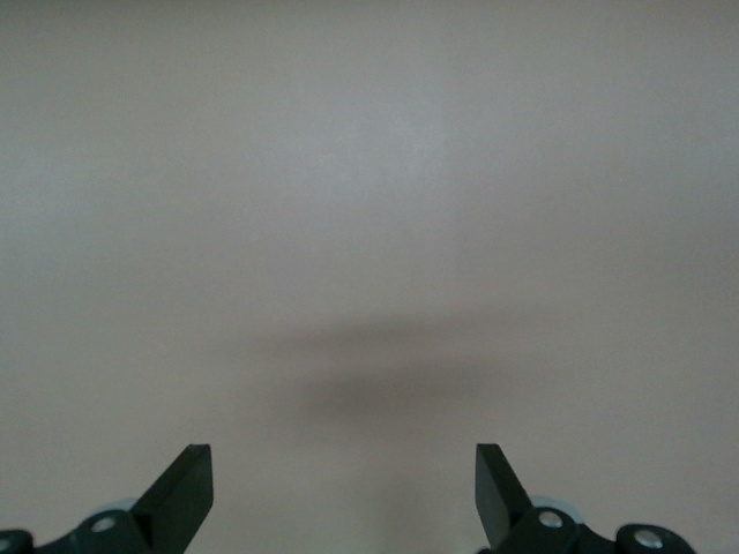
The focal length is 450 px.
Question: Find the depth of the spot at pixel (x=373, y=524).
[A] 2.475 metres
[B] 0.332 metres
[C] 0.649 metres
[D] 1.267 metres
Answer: C

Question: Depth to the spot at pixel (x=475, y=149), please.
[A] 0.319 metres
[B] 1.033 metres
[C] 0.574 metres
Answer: C

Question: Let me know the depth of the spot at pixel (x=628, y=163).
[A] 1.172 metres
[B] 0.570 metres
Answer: B

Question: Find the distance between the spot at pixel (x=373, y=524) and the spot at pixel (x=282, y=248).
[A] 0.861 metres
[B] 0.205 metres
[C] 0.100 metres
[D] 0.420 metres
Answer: D

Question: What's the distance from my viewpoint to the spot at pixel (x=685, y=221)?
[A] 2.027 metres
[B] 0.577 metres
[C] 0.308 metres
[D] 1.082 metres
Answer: B

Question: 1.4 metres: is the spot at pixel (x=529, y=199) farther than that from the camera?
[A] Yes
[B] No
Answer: B

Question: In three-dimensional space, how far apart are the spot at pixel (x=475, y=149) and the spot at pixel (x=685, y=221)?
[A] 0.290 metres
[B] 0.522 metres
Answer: A

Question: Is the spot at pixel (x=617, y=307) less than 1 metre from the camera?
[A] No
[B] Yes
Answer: B

